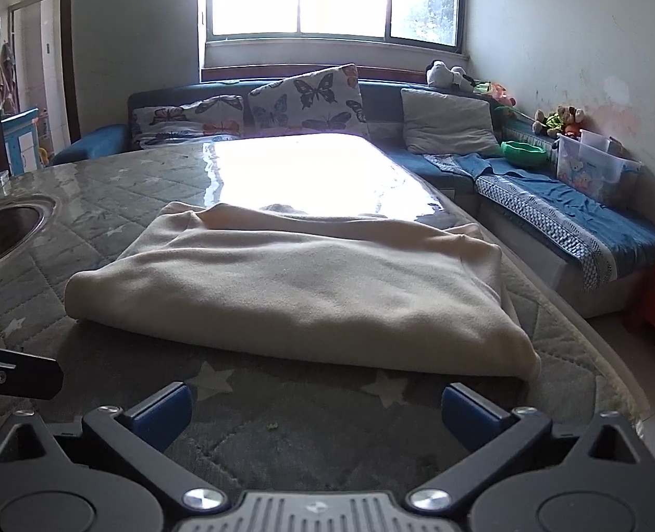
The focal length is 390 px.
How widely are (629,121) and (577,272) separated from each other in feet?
3.435

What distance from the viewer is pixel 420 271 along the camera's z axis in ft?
0.786

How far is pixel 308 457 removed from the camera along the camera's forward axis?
14.8cm

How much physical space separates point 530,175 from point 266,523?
6.568 feet

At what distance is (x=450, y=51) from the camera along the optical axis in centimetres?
273.8

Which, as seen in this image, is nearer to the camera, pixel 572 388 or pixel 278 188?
pixel 572 388

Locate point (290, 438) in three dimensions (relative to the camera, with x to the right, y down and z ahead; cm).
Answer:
(-1.6, 7.5, 15.6)

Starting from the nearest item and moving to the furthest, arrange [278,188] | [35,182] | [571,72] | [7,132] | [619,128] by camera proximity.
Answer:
[278,188] → [35,182] → [619,128] → [571,72] → [7,132]

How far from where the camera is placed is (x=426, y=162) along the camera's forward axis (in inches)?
71.25

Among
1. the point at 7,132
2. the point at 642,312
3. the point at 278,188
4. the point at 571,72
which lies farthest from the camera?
the point at 7,132

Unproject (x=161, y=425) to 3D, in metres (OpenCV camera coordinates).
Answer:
(-0.047, 0.045, 0.096)

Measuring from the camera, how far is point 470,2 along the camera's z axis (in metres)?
2.477

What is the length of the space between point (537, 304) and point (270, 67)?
97.71 inches

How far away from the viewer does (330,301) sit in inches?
8.21

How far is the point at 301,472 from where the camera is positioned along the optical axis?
0.461 feet

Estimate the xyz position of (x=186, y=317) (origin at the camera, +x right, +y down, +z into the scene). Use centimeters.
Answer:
(-7.6, 2.7, 19.8)

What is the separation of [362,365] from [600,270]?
1284 mm

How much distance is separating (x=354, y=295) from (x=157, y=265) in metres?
0.125

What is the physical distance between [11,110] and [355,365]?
14.310 feet

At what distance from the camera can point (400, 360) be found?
184mm

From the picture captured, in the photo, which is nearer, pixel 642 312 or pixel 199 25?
pixel 642 312

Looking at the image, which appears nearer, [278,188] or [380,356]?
[380,356]

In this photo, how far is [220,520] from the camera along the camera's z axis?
4.8cm
